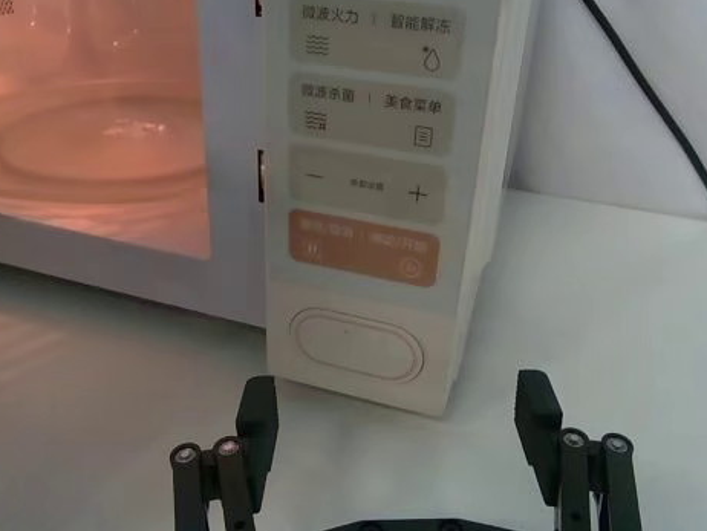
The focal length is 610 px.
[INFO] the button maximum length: 2.2 inches.
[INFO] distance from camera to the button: 9.9 inches.
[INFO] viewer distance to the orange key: 9.1 inches.
